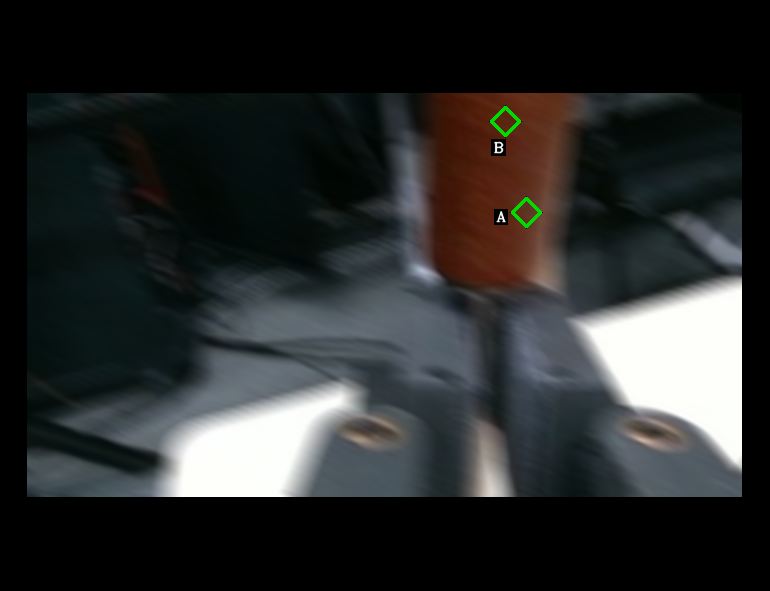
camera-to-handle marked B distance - 0.09 m
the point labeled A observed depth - 0.09 m
